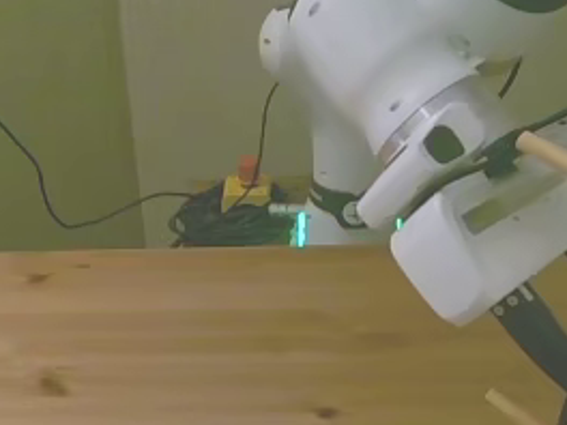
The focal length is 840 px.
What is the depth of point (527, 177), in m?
0.57
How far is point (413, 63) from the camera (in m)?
0.54
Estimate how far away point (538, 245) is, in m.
0.53
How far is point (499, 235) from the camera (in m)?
0.52
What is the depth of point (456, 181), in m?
0.51
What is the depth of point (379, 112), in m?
0.55
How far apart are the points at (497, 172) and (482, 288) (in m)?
0.10
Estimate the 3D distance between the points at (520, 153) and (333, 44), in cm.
14.9
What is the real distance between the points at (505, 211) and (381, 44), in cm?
13.3
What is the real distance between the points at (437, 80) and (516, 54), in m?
0.09
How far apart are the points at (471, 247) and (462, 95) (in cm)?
10.5
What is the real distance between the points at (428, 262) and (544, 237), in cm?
9.4
